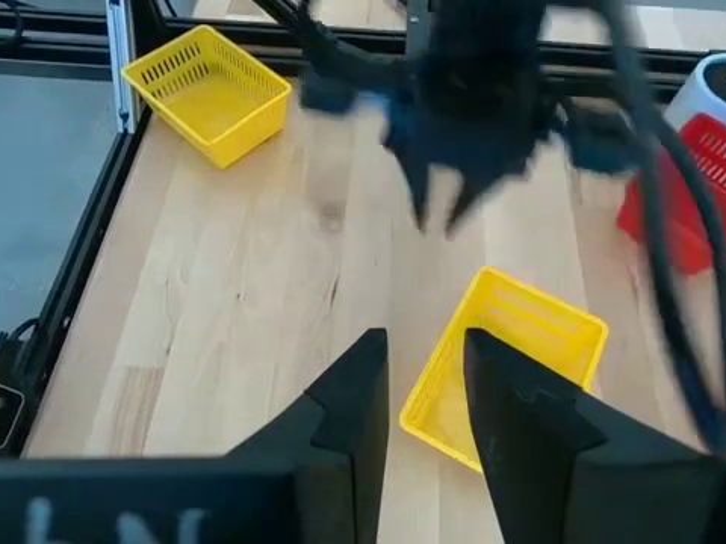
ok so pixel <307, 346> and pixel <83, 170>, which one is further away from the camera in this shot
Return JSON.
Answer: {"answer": "pixel <83, 170>"}
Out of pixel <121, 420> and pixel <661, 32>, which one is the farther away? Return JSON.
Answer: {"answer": "pixel <661, 32>"}
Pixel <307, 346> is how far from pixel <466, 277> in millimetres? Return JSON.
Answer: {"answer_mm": 164}
